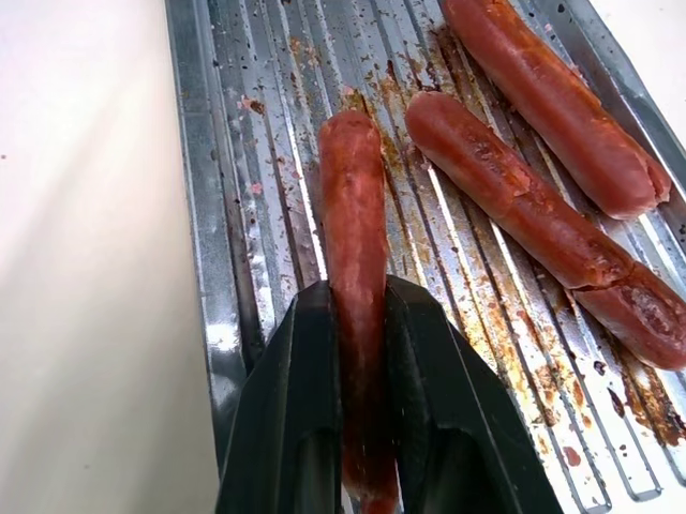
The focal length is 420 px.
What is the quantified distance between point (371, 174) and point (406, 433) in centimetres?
5.8

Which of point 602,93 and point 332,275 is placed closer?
point 332,275

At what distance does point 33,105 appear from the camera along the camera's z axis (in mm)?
128

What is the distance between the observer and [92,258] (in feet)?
0.375

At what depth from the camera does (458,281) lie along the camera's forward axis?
0.112 meters

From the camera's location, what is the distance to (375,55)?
13.6 cm

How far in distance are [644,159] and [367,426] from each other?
4.03 inches

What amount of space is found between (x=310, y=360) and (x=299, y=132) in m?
0.075

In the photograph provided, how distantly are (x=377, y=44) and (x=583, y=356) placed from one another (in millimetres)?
112

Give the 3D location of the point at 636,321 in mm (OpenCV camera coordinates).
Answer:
(71, 16, 99)

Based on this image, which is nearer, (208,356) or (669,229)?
(208,356)

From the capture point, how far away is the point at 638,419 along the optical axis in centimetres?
10.2

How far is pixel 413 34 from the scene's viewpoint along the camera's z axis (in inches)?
5.57

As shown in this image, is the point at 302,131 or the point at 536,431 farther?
the point at 302,131

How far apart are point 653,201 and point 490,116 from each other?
0.051m

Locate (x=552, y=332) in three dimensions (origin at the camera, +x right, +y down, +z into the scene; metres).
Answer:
(0.056, 0.020, 0.109)

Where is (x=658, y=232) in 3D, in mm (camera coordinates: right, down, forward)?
(91, -7, 118)

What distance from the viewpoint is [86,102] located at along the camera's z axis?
0.420ft

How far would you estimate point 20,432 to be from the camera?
3.99 inches

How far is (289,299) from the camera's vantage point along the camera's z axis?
0.335ft

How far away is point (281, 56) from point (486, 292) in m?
0.094
